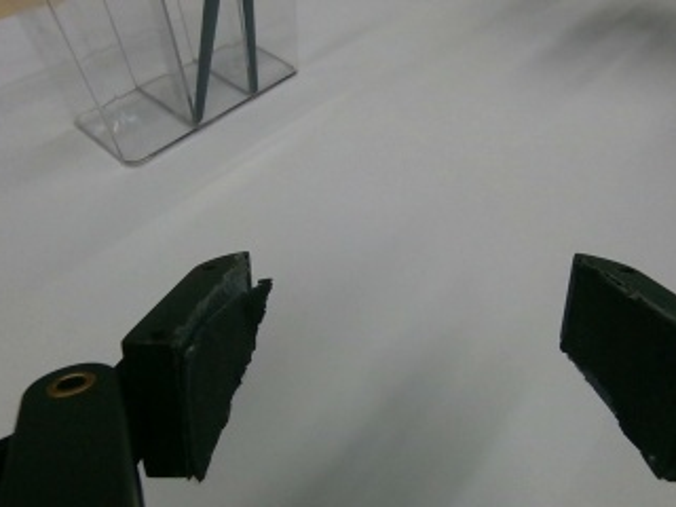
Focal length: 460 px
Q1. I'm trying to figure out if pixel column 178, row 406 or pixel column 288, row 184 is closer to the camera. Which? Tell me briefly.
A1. Pixel column 178, row 406, it seems.

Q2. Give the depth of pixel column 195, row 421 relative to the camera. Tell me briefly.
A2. 7.1 cm.

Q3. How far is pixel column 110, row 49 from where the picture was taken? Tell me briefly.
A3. 20.4 cm.

